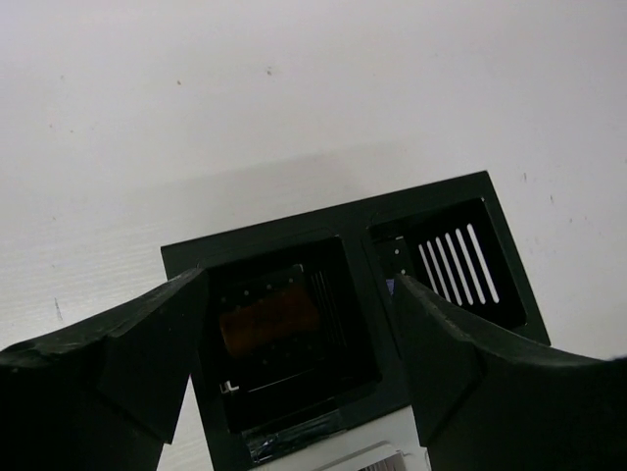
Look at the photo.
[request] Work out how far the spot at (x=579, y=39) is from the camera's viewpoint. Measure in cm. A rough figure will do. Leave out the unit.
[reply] 46
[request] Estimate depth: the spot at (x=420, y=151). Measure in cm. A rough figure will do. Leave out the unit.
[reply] 37
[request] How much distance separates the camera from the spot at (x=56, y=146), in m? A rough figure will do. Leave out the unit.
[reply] 0.30
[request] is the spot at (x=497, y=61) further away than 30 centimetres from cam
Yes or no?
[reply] Yes.
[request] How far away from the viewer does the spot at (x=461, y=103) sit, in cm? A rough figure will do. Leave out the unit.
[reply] 40
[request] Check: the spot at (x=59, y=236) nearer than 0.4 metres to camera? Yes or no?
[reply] Yes.
